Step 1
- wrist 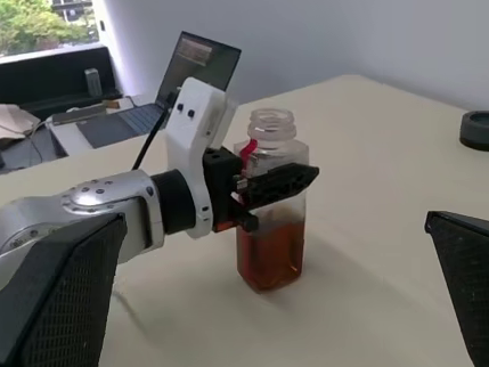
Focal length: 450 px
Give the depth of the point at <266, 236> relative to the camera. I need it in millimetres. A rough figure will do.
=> 378 millimeters
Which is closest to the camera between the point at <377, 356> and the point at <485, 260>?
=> the point at <485, 260>
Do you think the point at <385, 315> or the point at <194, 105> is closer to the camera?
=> the point at <194, 105>
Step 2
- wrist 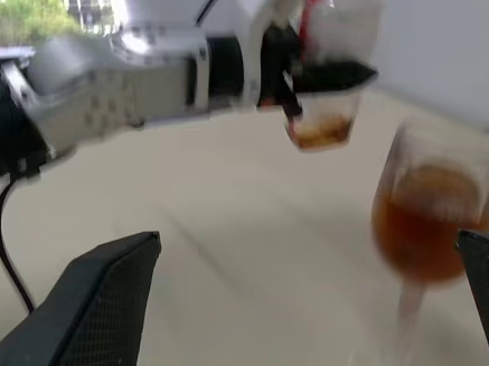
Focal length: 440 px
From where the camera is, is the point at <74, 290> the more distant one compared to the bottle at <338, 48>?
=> no
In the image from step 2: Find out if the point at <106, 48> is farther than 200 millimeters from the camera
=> yes
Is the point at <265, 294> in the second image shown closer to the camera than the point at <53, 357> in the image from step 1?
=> no
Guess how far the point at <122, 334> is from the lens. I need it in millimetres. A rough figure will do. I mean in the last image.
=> 77 millimeters
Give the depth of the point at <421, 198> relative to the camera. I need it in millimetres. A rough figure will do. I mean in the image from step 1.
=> 524 millimeters
